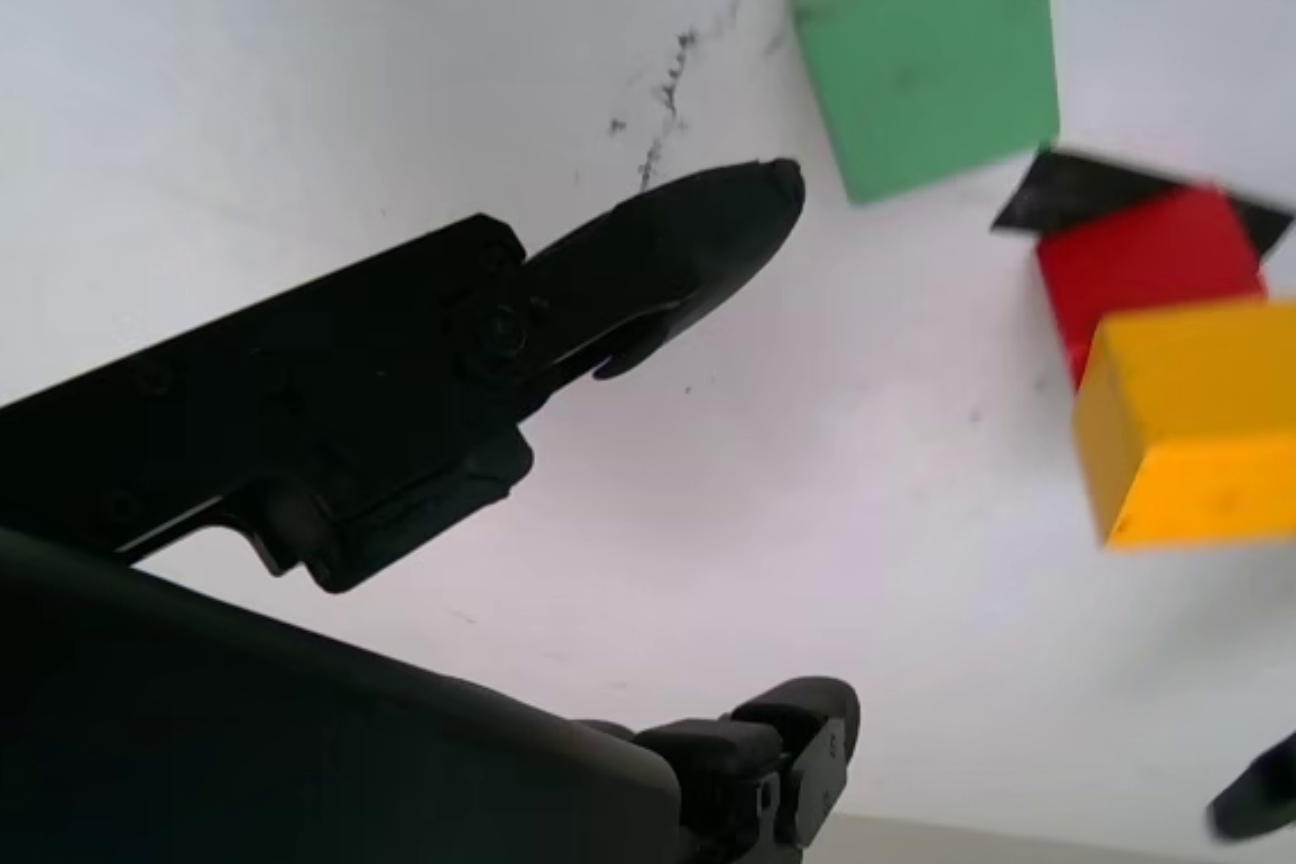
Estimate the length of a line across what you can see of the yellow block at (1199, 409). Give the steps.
Actual span: about 6.1 cm
Edge pixels: (1195, 305), (1205, 541)
Apparent span = sqrt((1205 - 1195)^2 + (541 - 305)^2) = 236 px
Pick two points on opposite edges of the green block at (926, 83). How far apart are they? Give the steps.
Actual span: about 4.9 cm
Edge pixels: (817, 92), (1054, 73)
Apparent span = sqrt((1054 - 817)^2 + (92 - 73)^2) = 238 px
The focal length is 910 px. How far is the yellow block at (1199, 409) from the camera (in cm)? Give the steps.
Depth = focal length * actual span / apparent span = 910 * 6.1 / 236 = 23.5 cm
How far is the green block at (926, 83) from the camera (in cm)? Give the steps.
Depth = focal length * actual span / apparent span = 910 * 4.9 / 238 = 18.7 cm
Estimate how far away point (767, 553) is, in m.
0.449
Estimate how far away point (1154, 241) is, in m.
0.253
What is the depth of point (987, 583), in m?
0.451
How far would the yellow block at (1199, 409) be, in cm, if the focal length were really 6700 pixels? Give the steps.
Depth = focal length * actual span / apparent span = 6700 * 6.1 / 236 = 173.2 cm
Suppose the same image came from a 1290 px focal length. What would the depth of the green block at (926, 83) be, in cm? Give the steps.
Depth = focal length * actual span / apparent span = 1290 * 4.9 / 238 = 26.6 cm
